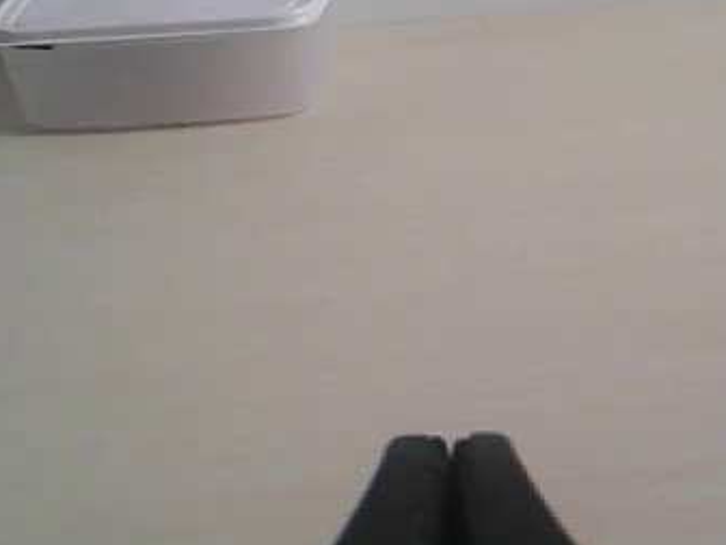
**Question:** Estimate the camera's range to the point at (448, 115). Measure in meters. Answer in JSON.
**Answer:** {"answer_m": 0.590}

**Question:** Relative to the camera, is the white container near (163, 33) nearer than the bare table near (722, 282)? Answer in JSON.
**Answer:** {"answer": false}

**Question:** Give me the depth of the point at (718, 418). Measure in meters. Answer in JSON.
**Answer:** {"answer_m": 0.378}

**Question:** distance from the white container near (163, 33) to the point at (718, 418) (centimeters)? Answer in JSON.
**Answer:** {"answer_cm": 36.3}

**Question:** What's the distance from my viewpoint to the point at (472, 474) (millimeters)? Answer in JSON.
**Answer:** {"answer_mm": 105}

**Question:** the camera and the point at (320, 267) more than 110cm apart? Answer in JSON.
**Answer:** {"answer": false}

